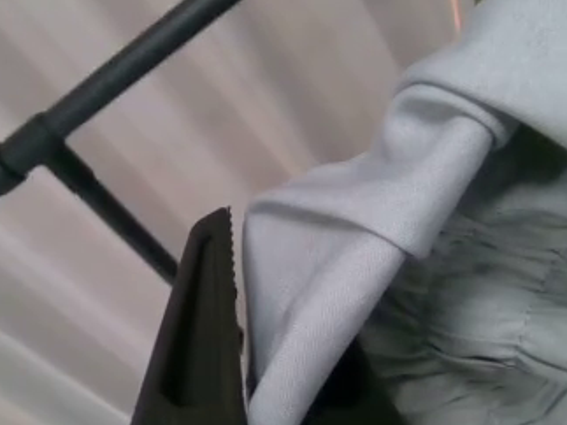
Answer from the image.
Prompt: Pixel <53, 334> and pixel <337, 36>: which is further from the camera? Answer in a sentence.
Response: Of pixel <53, 334> and pixel <337, 36>, the one sitting further away is pixel <53, 334>.

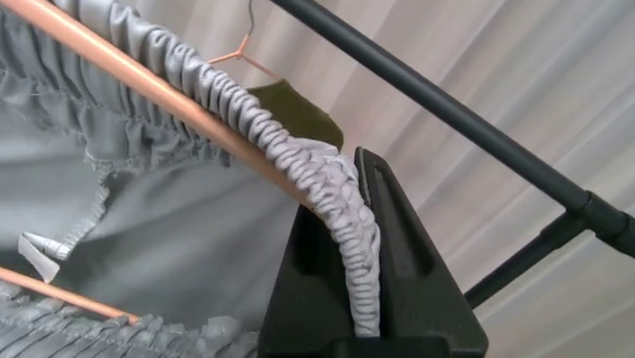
Prompt: Pixel <606, 33> and pixel <294, 31>: which is further from the camera? Answer in a sentence.
Response: Of pixel <606, 33> and pixel <294, 31>, the one sitting further away is pixel <294, 31>.

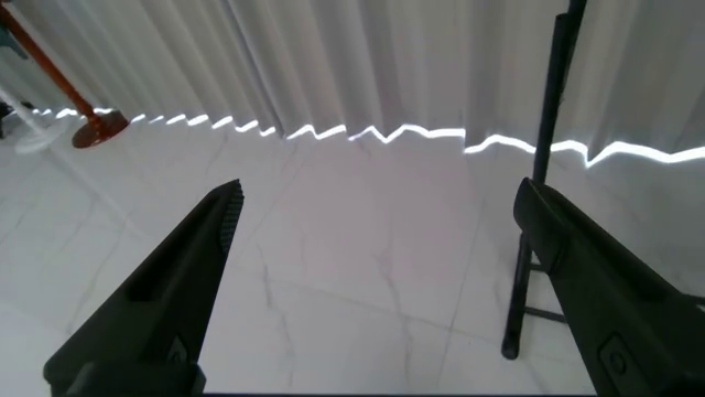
Prompt: Pixel <261, 180> and pixel <64, 38>: which is further from the camera? Answer in a sentence.
Response: Of pixel <261, 180> and pixel <64, 38>, the one sitting further away is pixel <64, 38>.

